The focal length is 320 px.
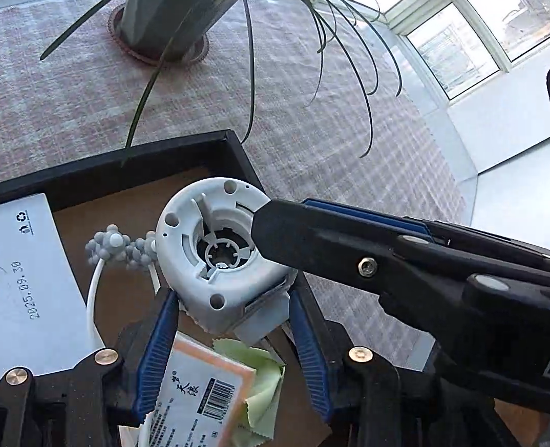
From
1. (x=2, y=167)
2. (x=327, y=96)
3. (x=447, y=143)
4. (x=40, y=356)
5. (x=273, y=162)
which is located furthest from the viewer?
(x=447, y=143)

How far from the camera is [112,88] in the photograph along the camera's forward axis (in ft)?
0.873

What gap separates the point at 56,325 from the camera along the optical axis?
0.145 meters

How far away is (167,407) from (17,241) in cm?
14.4

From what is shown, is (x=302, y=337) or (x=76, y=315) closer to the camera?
(x=302, y=337)

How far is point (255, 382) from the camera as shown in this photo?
22.2 cm

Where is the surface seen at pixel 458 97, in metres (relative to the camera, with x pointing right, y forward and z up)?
(0.859, 1.184, 0.560)

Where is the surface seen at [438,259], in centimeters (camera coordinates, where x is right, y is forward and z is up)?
(3.5, 6.1, -0.8)

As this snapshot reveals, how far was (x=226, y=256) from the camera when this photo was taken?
124 mm

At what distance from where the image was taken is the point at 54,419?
52 mm

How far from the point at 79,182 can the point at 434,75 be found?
1.499 m

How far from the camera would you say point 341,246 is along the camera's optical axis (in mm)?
81

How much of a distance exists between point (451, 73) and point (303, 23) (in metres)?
0.982

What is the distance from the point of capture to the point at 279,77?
44.4 cm

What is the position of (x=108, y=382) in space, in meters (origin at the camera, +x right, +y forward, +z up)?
(-0.039, 0.062, -0.040)

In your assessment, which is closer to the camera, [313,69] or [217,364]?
[217,364]

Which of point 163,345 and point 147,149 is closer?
point 163,345

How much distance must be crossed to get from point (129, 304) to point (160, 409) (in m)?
0.089

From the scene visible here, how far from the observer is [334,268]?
8.4cm

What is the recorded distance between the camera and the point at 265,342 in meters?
0.287

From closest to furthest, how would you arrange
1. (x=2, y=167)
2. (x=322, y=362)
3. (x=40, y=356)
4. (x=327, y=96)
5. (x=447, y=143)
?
1. (x=322, y=362)
2. (x=40, y=356)
3. (x=2, y=167)
4. (x=327, y=96)
5. (x=447, y=143)

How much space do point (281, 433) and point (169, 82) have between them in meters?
0.394

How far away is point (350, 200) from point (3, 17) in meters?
0.519
